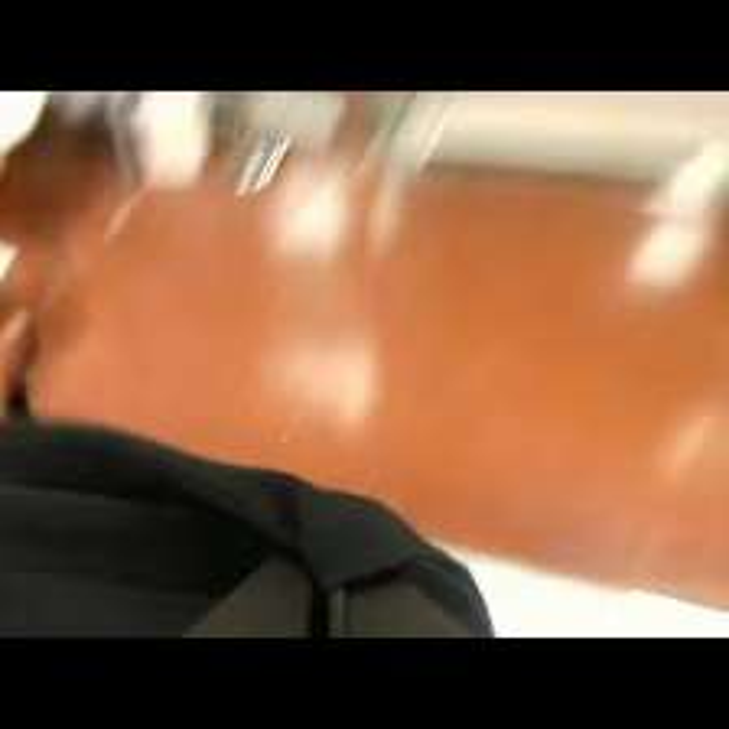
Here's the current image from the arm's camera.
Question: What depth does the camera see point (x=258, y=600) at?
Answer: Around 14.7 cm.

